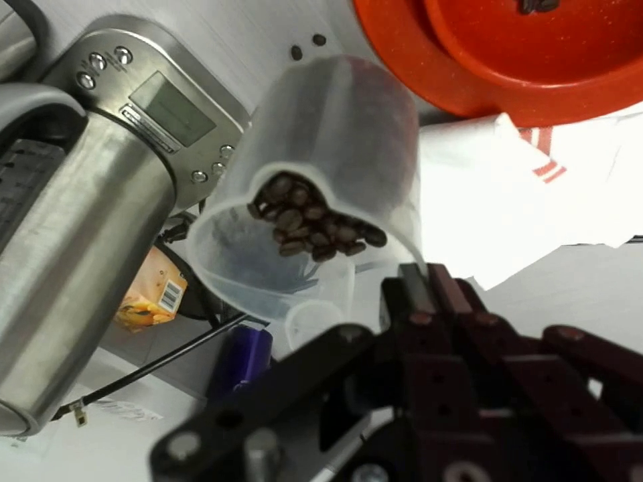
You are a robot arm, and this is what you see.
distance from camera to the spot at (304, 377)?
10.4 centimetres.
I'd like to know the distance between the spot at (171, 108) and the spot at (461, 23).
23.3 centimetres.
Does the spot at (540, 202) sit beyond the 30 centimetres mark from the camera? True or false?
True.
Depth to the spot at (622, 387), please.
10.5 centimetres.
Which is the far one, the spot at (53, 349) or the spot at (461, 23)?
The spot at (53, 349).
